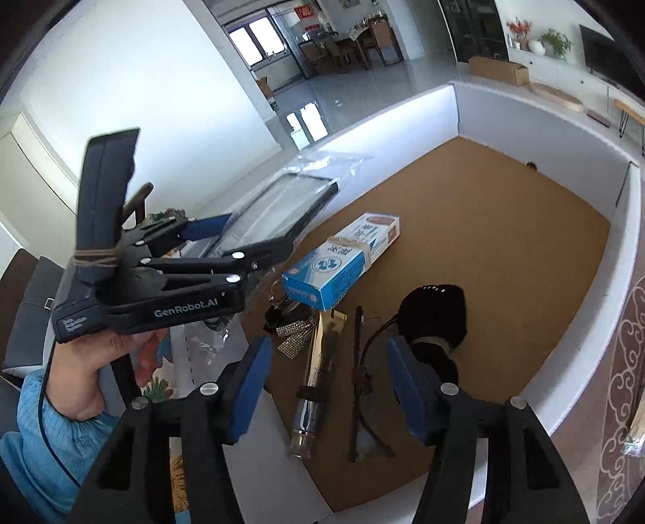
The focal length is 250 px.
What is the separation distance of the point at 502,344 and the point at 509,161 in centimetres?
26.1

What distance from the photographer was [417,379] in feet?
0.258

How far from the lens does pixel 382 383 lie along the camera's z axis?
172 mm

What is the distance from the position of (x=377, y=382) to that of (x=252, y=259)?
0.126 metres

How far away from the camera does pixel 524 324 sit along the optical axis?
14.7cm

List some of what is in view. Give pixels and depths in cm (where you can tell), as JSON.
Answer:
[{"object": "thin folded glasses", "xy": [357, 383]}, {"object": "glittery clip", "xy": [293, 333], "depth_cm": 22.7}, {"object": "soft black pouch", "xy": [435, 319]}, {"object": "clear tube", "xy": [317, 383]}]

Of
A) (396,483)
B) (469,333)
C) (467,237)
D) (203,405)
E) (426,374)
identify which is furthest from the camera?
(467,237)

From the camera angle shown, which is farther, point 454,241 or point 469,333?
point 454,241

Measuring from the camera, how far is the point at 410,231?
23.4cm

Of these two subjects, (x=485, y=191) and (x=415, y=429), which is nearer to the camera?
(x=415, y=429)

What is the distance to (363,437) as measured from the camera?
0.154 meters

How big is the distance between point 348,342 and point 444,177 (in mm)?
228

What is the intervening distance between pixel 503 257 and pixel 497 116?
231 mm

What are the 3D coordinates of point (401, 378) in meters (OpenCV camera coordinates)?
(0.031, 0.040, 0.090)

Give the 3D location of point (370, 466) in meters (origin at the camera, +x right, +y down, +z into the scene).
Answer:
(0.034, 0.137, 0.140)

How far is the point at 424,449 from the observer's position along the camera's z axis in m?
0.132

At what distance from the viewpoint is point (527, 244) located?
179 mm

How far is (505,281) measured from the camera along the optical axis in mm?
172
